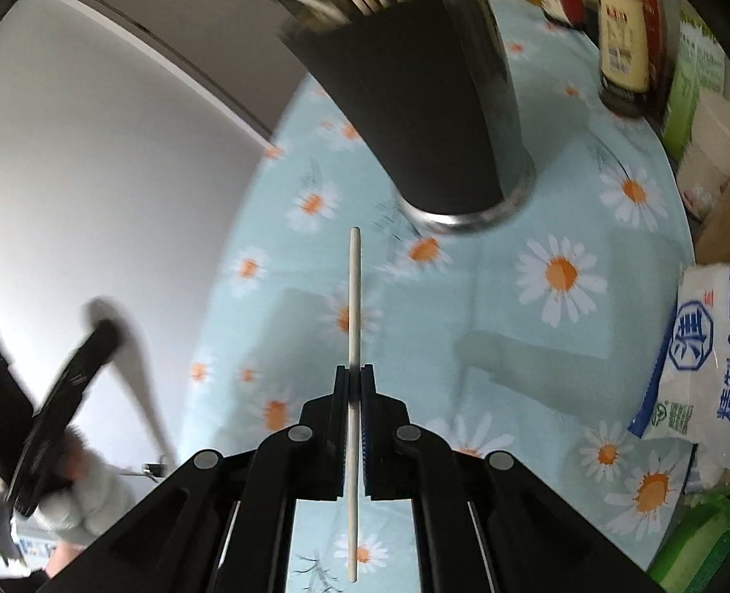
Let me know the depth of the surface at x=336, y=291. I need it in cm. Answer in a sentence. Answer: The surface at x=336, y=291 has a depth from the camera of 24.5 centimeters.
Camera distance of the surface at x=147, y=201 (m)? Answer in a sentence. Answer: Looking through the camera, the surface at x=147, y=201 is about 1.049 meters away.
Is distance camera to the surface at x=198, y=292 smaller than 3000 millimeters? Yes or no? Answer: yes
